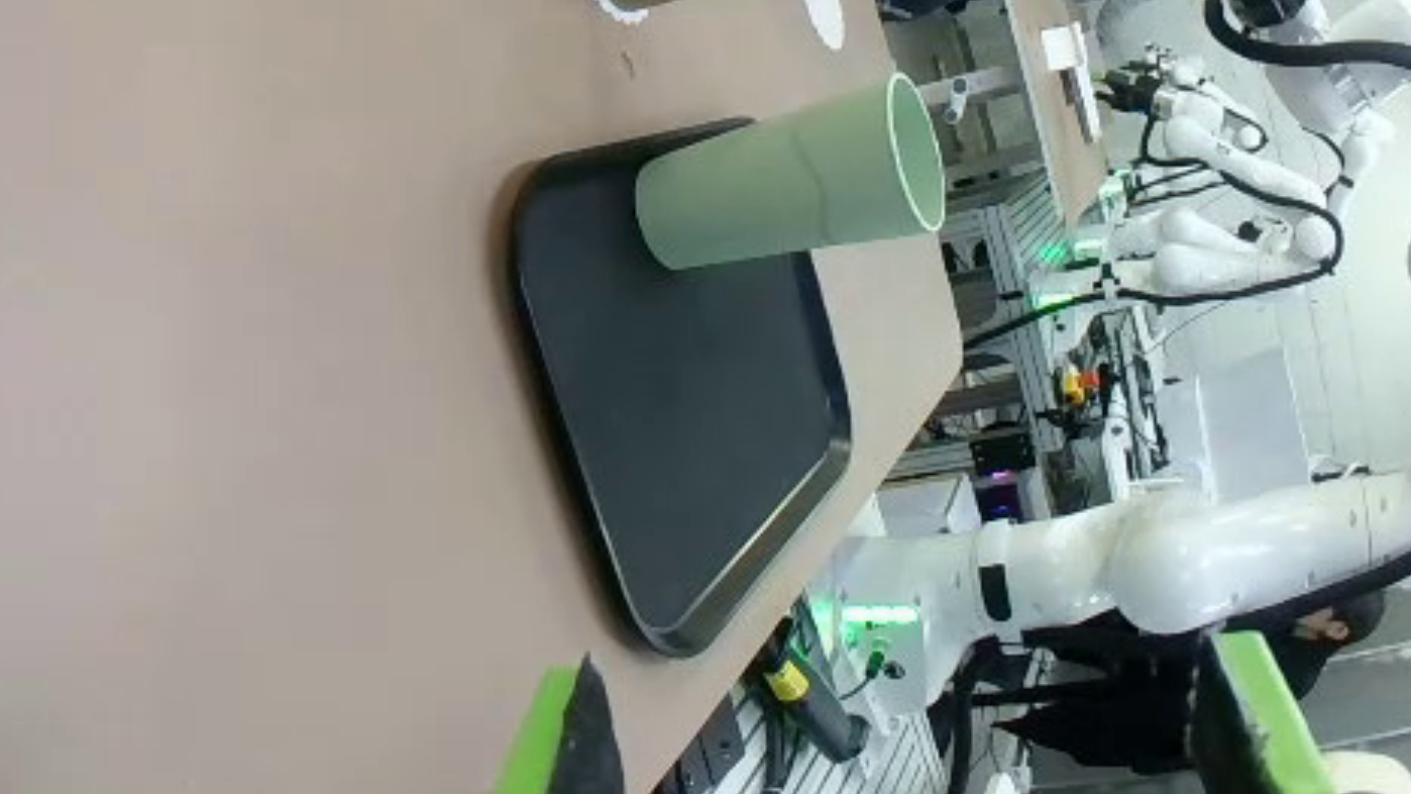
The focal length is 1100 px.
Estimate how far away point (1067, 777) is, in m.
4.232
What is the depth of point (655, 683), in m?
0.522
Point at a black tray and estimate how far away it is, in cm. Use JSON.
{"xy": [694, 383], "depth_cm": 62.8}
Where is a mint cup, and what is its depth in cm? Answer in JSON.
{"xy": [843, 171], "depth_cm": 55.0}
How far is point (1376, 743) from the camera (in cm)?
359.3
